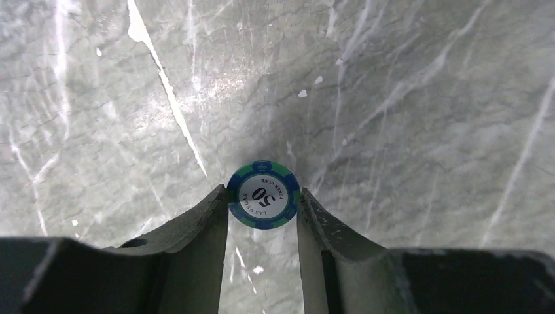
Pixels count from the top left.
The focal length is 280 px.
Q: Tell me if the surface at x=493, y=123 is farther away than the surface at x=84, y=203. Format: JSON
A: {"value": false}
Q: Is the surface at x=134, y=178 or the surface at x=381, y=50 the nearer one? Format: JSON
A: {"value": "surface at x=381, y=50"}
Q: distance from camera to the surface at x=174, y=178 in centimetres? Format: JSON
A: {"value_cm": 17.3}
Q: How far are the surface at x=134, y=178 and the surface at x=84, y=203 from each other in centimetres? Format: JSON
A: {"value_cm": 4.3}
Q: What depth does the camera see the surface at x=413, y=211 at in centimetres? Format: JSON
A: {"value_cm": 17.1}
